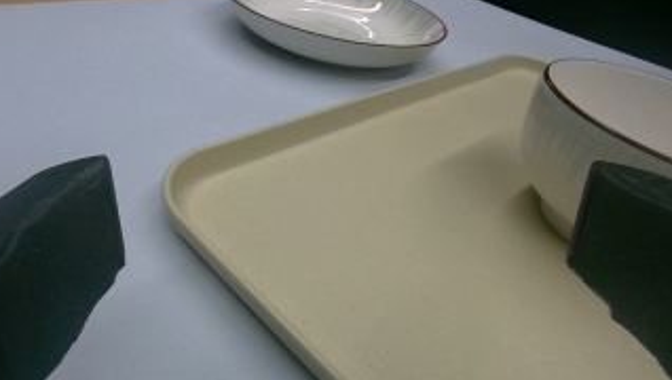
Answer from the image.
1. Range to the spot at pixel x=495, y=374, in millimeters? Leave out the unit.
153
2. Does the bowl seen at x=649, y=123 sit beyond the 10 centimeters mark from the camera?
Yes
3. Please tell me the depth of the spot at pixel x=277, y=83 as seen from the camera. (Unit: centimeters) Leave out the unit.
30.2
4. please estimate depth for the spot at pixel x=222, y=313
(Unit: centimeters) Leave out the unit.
15.0
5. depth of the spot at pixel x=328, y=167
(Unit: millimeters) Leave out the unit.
230
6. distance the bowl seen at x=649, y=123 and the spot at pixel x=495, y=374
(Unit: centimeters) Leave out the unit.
17.4
